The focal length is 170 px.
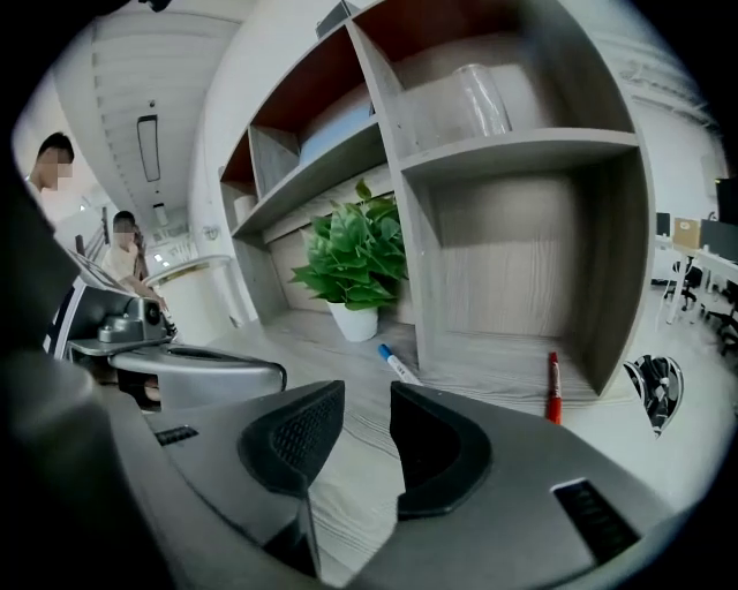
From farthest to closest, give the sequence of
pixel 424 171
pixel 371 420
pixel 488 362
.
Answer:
pixel 488 362 → pixel 371 420 → pixel 424 171

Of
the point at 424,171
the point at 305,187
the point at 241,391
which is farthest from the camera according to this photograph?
the point at 305,187

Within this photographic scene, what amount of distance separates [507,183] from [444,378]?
29.7 centimetres

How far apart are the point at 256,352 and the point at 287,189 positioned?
0.39m

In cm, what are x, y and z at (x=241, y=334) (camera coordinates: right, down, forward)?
(-43.5, 14.0, 51.6)

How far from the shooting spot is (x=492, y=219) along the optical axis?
21.9cm

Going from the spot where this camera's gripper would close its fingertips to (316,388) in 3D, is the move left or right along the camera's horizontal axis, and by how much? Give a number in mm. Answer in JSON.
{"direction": "left", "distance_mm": 22}

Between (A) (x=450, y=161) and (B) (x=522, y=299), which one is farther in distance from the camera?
(B) (x=522, y=299)

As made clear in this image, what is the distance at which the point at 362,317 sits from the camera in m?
0.33

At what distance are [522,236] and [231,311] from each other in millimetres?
2040

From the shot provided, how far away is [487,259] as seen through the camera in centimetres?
24.6

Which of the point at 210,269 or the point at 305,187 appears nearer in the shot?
the point at 305,187

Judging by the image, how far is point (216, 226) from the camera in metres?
1.06

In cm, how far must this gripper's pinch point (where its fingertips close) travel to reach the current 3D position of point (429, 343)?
15.8

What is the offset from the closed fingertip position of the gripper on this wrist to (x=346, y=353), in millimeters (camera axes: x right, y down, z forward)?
(-34, 62, 221)

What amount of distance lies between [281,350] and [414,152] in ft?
1.50

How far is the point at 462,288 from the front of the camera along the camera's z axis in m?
0.29

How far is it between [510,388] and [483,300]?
15.2 centimetres

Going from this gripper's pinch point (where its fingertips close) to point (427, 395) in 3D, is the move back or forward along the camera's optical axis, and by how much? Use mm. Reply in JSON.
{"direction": "back", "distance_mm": 28}

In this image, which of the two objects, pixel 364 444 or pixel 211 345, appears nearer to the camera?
pixel 364 444

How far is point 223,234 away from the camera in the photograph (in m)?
1.03

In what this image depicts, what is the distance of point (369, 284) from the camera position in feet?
0.91

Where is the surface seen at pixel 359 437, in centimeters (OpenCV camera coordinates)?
(-1.0, 16.3, 16.5)

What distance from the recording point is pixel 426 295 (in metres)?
0.21

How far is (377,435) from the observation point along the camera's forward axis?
164mm

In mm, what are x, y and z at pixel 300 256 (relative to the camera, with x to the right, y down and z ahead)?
(-213, -119, 523)

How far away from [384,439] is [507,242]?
31.4cm
